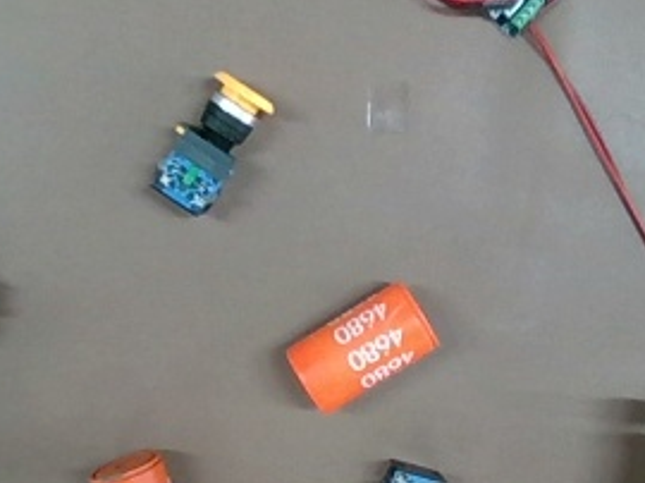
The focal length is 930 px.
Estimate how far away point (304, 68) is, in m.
0.547
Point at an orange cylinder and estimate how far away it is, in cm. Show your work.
Position in the image: (383, 335)
Endpoints: (301, 384), (421, 310)
Size in pixels = sqrt((421 - 301)^2 + (384 - 310)^2) = 141 px
Real size: about 8.1 cm
Distance = focal length * real size / size in pixels = 930 * 8.1 / 141 = 53.4 cm
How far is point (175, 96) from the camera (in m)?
0.547
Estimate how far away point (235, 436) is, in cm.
58.4
